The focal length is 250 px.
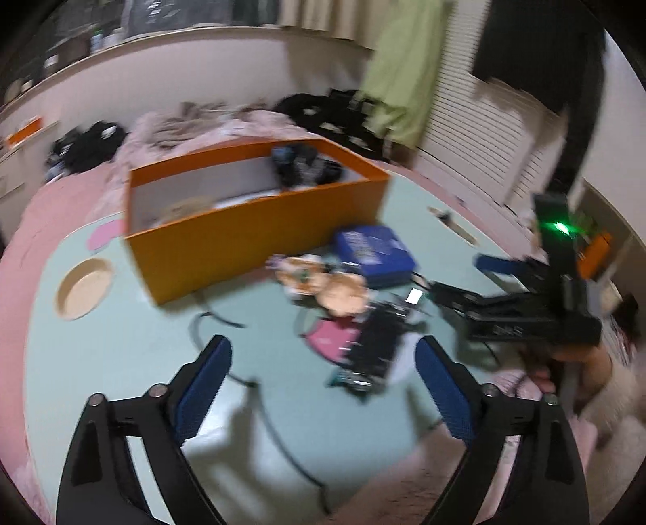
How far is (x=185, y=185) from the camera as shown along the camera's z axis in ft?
0.803

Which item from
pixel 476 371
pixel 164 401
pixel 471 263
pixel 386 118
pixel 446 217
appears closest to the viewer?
pixel 164 401

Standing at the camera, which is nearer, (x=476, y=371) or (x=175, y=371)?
(x=175, y=371)

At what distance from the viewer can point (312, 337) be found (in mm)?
168

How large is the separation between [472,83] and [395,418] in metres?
1.147

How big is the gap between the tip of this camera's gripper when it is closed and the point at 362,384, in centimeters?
4.3

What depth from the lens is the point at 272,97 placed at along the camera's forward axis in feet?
3.585

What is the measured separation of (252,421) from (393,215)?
28.5 centimetres

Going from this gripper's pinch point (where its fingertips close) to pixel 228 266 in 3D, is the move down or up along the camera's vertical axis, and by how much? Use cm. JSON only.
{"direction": "up", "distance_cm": 3.8}

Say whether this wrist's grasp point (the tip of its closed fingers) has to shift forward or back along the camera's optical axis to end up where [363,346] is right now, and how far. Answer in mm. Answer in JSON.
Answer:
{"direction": "forward", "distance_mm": 21}

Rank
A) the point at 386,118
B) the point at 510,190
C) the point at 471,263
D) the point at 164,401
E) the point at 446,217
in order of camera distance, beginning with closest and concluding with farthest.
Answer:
the point at 164,401 → the point at 471,263 → the point at 446,217 → the point at 510,190 → the point at 386,118

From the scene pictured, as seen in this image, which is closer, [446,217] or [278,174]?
[278,174]

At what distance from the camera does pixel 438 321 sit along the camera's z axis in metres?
0.193

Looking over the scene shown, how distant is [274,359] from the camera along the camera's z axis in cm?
15.2

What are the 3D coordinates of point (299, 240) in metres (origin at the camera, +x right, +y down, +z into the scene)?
(-0.019, -0.027, 0.215)

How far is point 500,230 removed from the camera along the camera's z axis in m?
0.760

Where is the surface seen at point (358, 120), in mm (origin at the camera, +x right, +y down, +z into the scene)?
(190, -766, 1094)

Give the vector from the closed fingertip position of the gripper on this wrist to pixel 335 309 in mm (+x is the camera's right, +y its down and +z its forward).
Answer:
(10, -8, 39)

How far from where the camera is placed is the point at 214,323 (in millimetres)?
162

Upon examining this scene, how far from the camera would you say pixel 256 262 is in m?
0.202

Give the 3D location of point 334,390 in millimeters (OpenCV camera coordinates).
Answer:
(8, 75, 142)

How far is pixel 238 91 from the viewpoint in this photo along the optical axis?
0.994 meters

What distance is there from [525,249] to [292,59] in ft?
4.661

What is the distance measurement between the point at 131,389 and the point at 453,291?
240mm

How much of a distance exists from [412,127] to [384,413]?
1.128 m

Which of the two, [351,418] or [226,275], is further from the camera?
[226,275]
